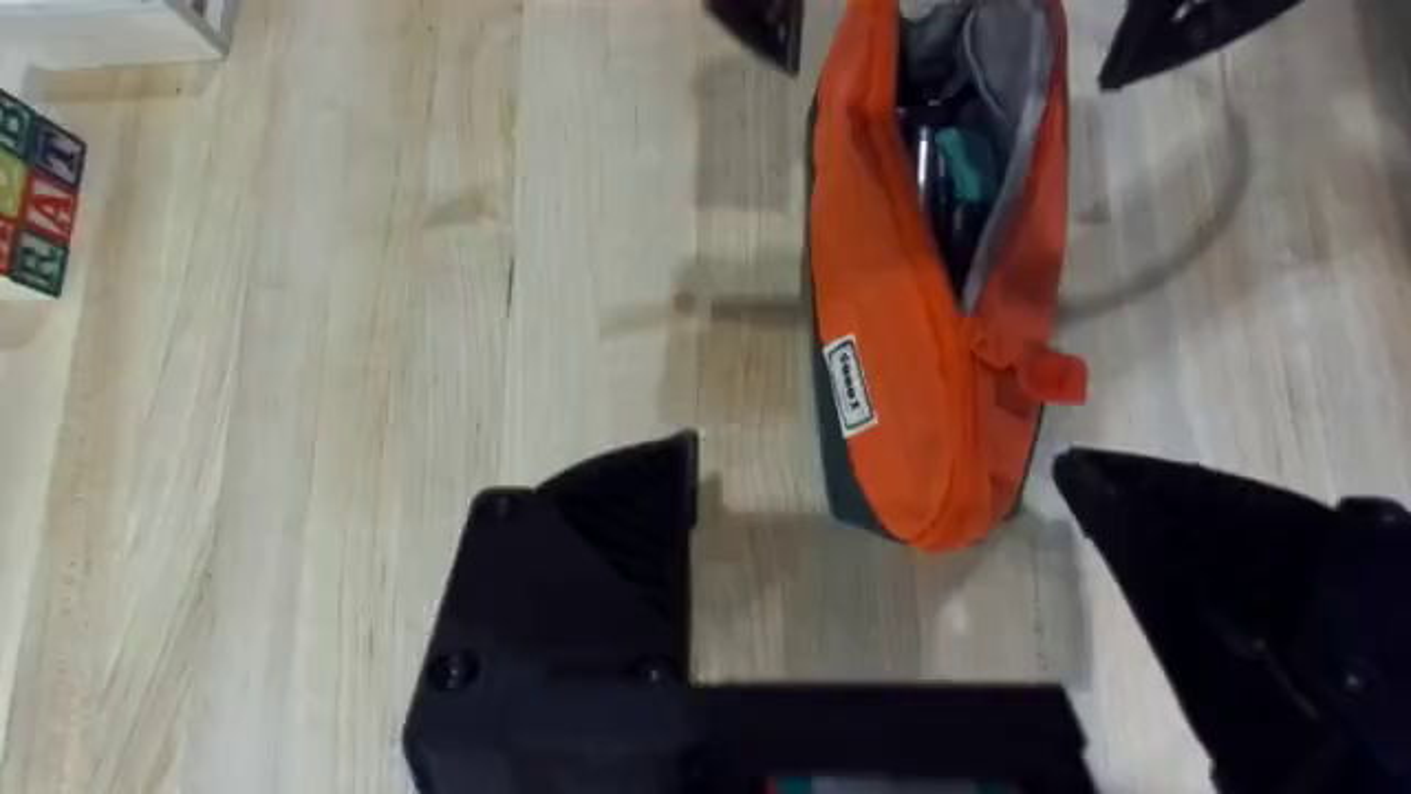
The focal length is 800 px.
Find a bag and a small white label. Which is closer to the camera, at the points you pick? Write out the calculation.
Bag: pixel (894, 265), depth ≈ 27.5 cm
Small white label: pixel (841, 353), depth ≈ 31.6 cm
Comparison: 27.5 < 31.6
Closer: bag
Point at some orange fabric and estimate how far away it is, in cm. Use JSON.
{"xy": [962, 371], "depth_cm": 25.6}
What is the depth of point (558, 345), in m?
0.378
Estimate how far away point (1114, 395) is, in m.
0.343
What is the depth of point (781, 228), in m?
0.378
